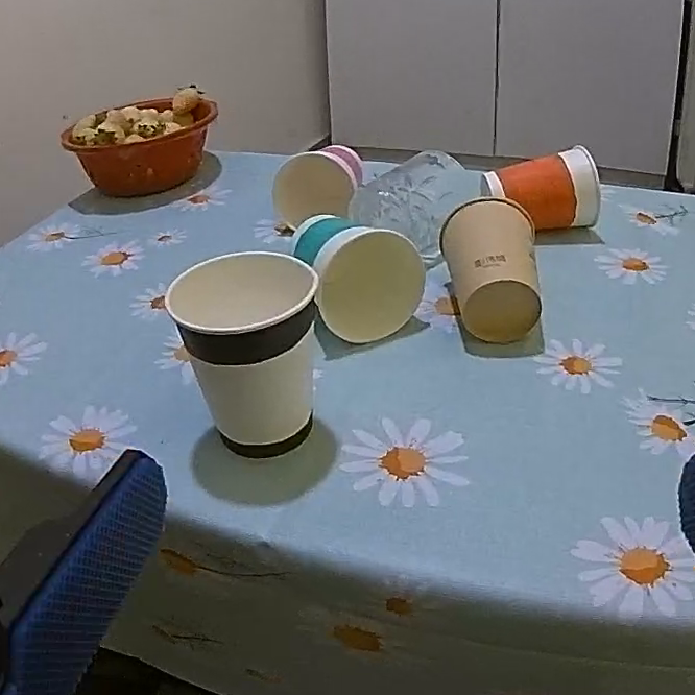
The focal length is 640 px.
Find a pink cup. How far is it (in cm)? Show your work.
Pixel: (315, 185)
Edges: (273, 193), (364, 175)
Size in the image = sqrt((364 - 273)^2 + (193 - 175)^2) = 93 px
True size: about 8.1 cm
Distance = focal length * true size / size in the image = 640 * 8.1 / 93 = 55.7 cm
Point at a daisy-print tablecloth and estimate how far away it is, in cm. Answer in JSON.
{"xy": [510, 423], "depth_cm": 34.9}
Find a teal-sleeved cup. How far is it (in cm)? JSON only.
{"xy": [358, 267], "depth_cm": 39.7}
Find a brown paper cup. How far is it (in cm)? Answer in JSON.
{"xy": [493, 267], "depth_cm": 39.8}
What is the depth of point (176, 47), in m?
1.19
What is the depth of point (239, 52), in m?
1.42
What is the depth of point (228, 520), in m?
0.29
